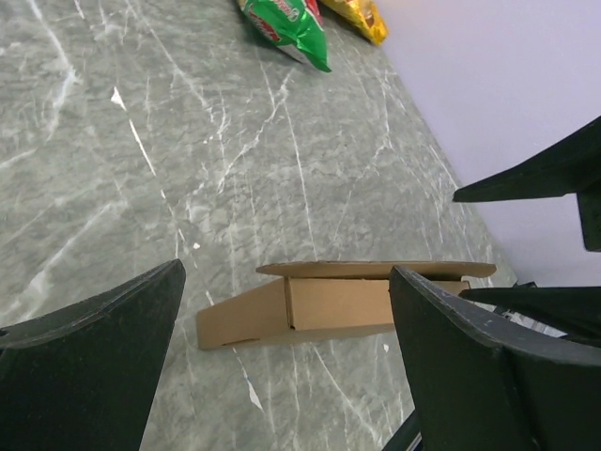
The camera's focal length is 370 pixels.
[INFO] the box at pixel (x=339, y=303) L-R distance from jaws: right by 3.0 centimetres
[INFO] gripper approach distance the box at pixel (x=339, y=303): 2.7 centimetres
